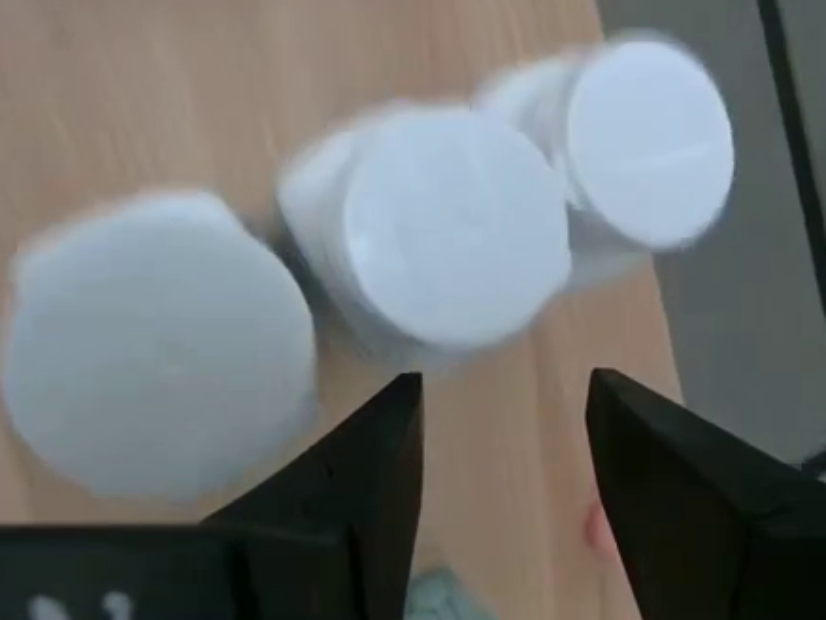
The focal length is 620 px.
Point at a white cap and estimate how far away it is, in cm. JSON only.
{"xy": [157, 345], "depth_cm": 7.8}
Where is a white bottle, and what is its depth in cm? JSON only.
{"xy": [617, 104], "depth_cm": 10.9}
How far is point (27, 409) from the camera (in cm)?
7.5
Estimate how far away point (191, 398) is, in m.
0.080
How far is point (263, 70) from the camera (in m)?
0.167
